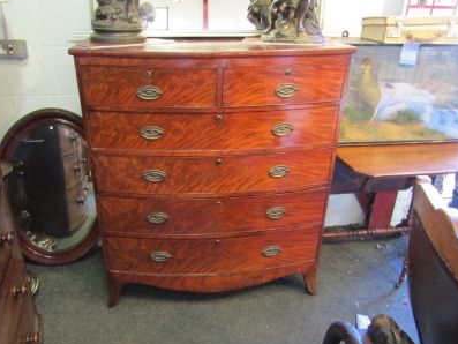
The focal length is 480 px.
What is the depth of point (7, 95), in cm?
225.7
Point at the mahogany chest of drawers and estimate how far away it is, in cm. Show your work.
Position in the image: (210, 158)
Edges: (104, 239), (353, 50)
Span in pixels = √((353 - 104)² + (239 - 50)²) = 313 px
Physical span ≈ 119.8 cm
Distance = focal length × physical span / span in pixels = 480 × 119.8 / 313 = 183.7 cm
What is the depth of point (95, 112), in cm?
173.1
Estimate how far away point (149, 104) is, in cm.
170.8
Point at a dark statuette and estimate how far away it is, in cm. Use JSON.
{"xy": [285, 12], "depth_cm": 184.4}
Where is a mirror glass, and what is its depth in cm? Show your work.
Position in the image: (51, 187)
Edges: (40, 111), (60, 262)
Span in pixels = √((60 - 40)² + (262 - 111)²) = 152 px
Physical span ≈ 77.2 cm
Distance = focal length × physical span / span in pixels = 480 × 77.2 / 152 = 243.8 cm
